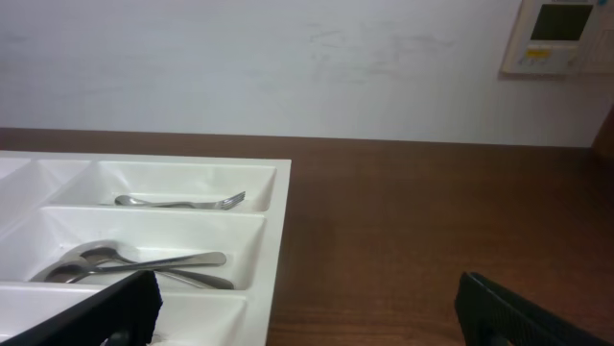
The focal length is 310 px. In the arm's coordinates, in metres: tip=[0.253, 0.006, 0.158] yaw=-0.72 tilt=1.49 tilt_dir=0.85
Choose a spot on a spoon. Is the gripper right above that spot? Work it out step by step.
Spoon: at (99, 253)
Going straight down, the gripper lands: below the picture
Gap right in the picture ≈ -0.213 m
Gap up in the picture ≈ 0.173 m
Picture right, in the arm's axes = (cos(yaw), sin(yaw)) = (cos(-0.72), sin(-0.72)) = (0.752, -0.659)
Picture up, in the arm's axes = (-sin(yaw), cos(yaw)) = (0.659, 0.752)
Move = gap right × picture right + gap up × picture up = -0.213 × (0.752, -0.659) + 0.173 × (0.659, 0.752) = (-0.046, 0.270) m
Target = tip + move = (0.253, 0.006) + (-0.046, 0.270) = (0.207, 0.276) m
Length of the move = √((-0.046)² + 0.270²) = 0.274 m
Lined up (within 0.02 m)? 0.274 ≥ 0.02, so no
